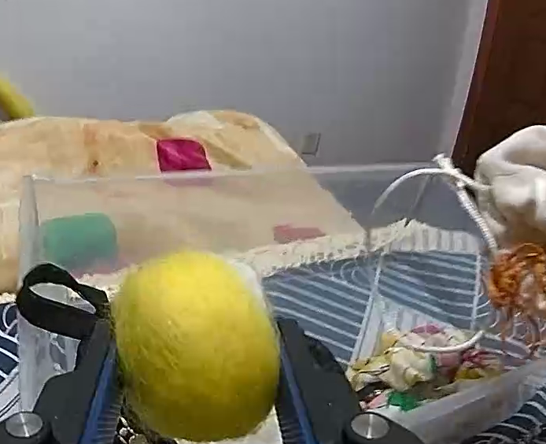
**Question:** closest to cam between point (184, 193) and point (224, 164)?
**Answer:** Point (184, 193).

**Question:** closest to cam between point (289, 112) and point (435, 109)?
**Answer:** Point (289, 112).

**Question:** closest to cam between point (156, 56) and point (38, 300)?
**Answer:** Point (38, 300).

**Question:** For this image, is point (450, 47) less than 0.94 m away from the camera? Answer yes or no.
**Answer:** No.

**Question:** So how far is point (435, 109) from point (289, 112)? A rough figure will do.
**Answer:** 0.9 m.

